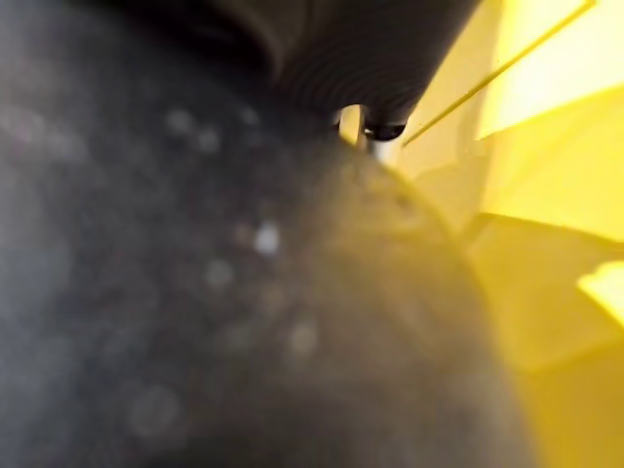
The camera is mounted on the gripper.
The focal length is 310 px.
1. I need to know: is the spot at pixel (x=138, y=202) over 8 centimetres from the camera? Answer yes or no.
no
2. the spot at pixel (x=299, y=197) further than 3 centimetres from cam
Answer yes or no.
yes
3. Please report the distance between the lens and the spot at pixel (x=345, y=318). I need it in cm.
5.5 centimetres
4. So how far away from us is the spot at pixel (x=315, y=264) in this picture, in cm?
5.9 centimetres
5. Can you tell how far the spot at pixel (x=117, y=166) is from the camera, in cm?
4.5 centimetres
